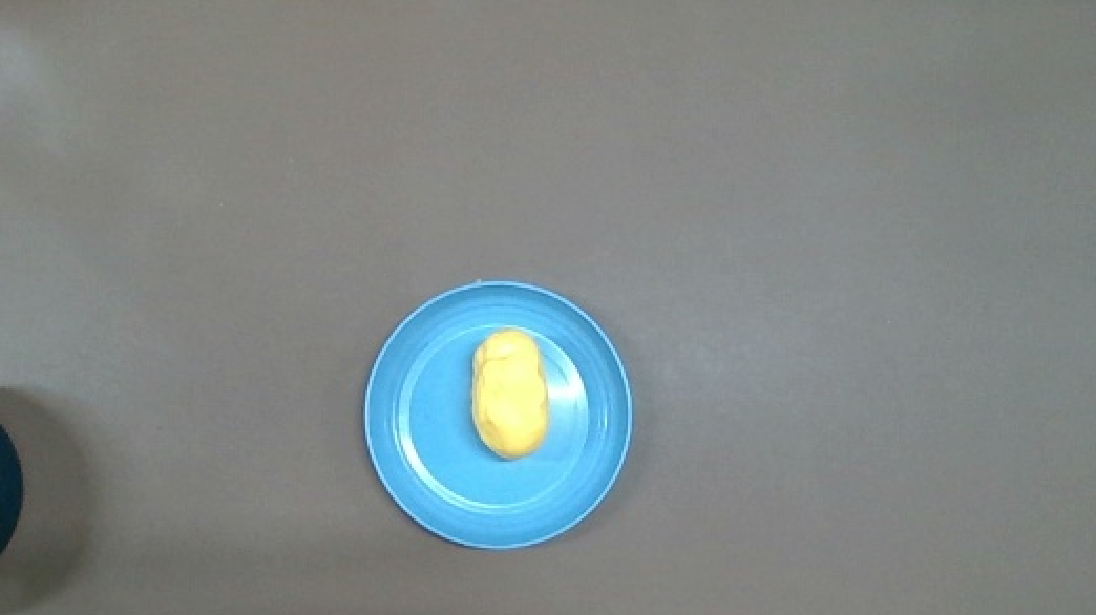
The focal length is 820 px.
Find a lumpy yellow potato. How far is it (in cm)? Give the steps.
Position in the image: (511, 401)
Edge pixels: (511, 330), (511, 458)
Apparent size = 458 − 330 = 128 px
Physical size ≈ 9.1 cm
Distance from the camera = focal length × physical size / apparent size = 820 × 9.1 / 128 = 58.3 cm
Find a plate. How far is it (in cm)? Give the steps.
Position in the image: (477, 498)
Edge pixels: (498, 282), (498, 548)
Apparent size = 548 − 282 = 266 px
Physical size ≈ 19.8 cm
Distance from the camera = focal length × physical size / apparent size = 820 × 19.8 / 266 = 61.0 cm
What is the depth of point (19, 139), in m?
0.629
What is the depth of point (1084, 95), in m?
0.611
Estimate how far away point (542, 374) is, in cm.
57.8
